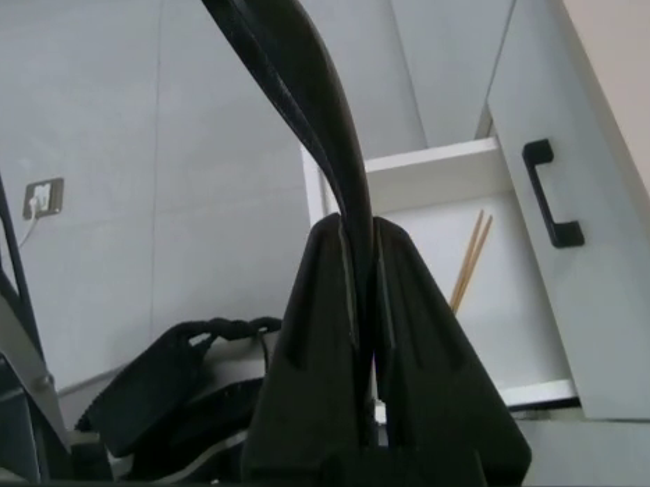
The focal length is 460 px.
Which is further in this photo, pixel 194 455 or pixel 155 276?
pixel 155 276

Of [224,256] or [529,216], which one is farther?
[224,256]

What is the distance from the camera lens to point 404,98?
125.4 centimetres

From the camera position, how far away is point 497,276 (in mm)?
678

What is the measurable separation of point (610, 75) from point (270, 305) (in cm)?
91.6

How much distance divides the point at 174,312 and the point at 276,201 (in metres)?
0.387

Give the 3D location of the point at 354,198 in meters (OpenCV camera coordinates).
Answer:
(0.007, -0.011, 0.110)

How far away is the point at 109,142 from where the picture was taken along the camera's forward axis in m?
1.384

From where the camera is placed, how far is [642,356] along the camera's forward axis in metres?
0.318

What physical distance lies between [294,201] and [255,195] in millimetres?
111

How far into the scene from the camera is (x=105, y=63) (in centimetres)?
150.1

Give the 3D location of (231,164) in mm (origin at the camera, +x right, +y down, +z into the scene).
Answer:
(-261, -219, 1273)

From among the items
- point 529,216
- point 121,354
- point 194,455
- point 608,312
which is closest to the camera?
point 608,312

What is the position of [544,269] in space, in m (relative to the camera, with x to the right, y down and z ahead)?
(0.226, 0.027, 0.471)

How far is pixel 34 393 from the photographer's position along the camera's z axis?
0.297 meters

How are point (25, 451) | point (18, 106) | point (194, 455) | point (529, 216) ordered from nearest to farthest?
1. point (25, 451)
2. point (529, 216)
3. point (194, 455)
4. point (18, 106)

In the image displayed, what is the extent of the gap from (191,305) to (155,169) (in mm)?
434

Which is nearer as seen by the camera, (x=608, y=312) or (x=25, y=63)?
(x=608, y=312)

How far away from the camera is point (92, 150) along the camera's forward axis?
138.7cm

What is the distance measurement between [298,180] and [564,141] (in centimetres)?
88.3

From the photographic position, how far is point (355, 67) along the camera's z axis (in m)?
1.323

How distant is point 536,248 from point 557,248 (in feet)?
0.176

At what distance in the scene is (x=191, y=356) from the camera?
2.706 ft
